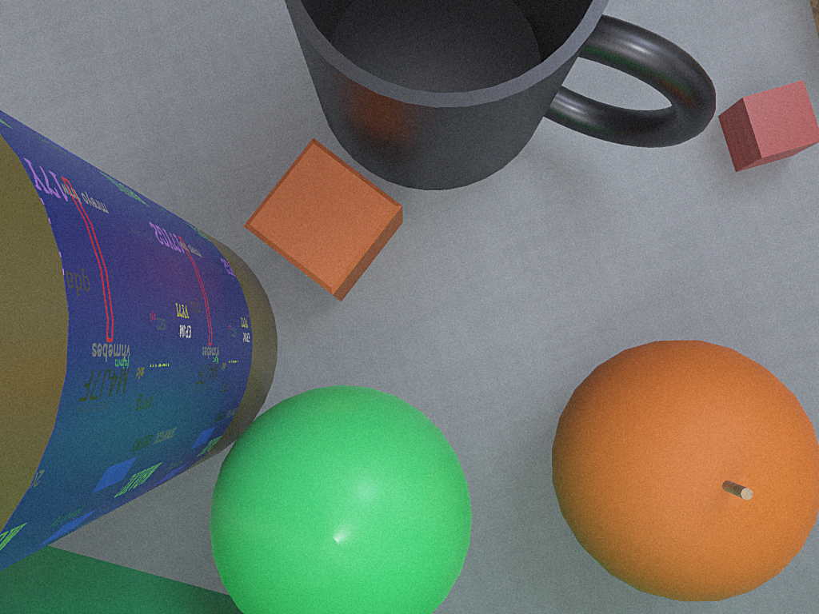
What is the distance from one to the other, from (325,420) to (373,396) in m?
0.017

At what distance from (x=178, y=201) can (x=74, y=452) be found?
155 millimetres

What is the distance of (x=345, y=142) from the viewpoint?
0.233 m

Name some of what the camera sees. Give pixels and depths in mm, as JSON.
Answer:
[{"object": "ball", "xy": [340, 508], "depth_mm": 174}, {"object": "mug", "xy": [479, 58], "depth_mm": 243}]

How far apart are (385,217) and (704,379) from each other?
90mm

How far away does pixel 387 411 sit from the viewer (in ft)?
0.636

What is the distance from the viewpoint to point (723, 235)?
0.245m

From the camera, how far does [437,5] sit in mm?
244

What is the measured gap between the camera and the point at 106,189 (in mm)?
128

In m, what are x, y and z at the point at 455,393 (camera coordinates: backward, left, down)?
(-0.242, -0.014, 0.026)

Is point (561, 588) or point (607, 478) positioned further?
point (561, 588)

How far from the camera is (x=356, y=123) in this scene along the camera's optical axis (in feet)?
0.644

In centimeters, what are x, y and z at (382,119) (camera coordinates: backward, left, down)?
(-18.0, 0.6, -4.2)

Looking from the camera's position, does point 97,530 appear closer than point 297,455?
No

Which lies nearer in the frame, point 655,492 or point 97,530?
point 655,492

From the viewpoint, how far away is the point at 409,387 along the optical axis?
242 mm

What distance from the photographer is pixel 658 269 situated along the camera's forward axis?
0.244 metres

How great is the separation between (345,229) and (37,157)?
0.116 m
